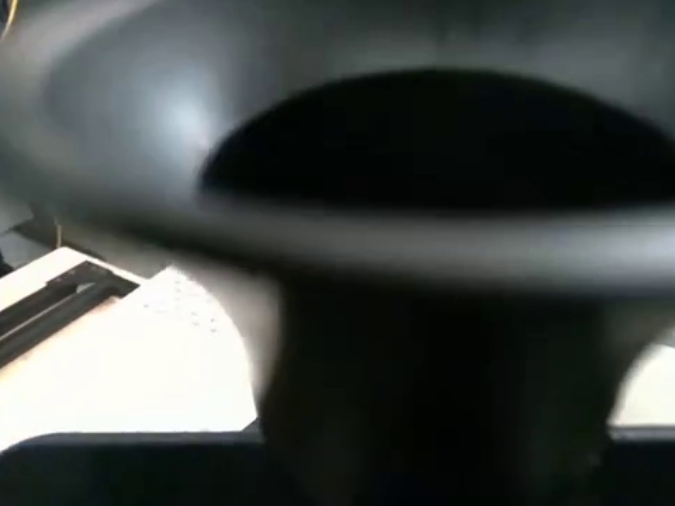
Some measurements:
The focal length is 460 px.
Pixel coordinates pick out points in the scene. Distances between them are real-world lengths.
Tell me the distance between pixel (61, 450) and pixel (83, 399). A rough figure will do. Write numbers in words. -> Twenty-eight centimetres
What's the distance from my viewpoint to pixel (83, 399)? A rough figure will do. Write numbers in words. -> Twenty-seven centimetres
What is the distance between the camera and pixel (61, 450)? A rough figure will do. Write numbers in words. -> Four centimetres
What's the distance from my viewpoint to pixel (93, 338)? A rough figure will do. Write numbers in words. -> Thirty-two centimetres
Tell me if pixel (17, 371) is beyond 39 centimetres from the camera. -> Yes
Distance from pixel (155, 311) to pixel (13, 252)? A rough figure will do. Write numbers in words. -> Two hundred seventy centimetres
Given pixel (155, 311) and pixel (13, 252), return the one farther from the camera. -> Pixel (13, 252)
